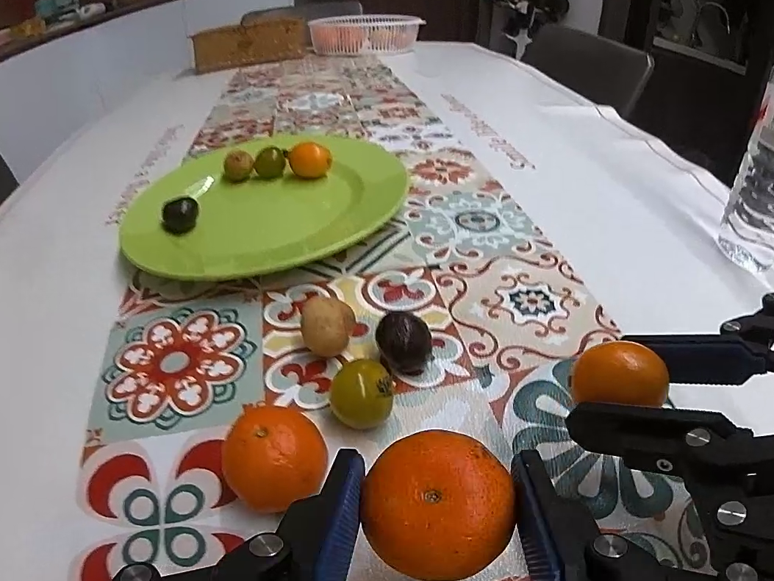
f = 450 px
### If this photo were rotated 90 degrees counterclockwise, would the wicker box near column 268, row 40 end up nearer the top or bottom?
bottom

### Treated as a south-up map, would the larger orange fruit near column 436, row 495 lie to the south of the dark fruit near column 403, row 335?
no

